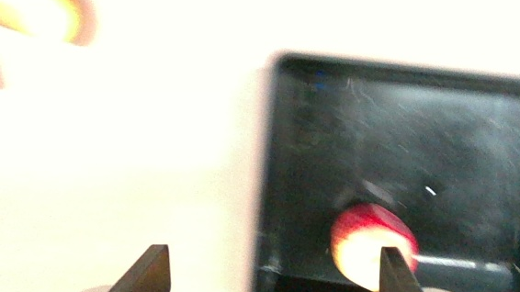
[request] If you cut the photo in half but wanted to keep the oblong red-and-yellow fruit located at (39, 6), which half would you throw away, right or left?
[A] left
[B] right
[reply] B
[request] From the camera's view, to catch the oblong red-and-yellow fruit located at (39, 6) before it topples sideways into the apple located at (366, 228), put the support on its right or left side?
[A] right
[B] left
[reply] A
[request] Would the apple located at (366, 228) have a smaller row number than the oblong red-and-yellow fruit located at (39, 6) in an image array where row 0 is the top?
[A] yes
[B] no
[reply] B
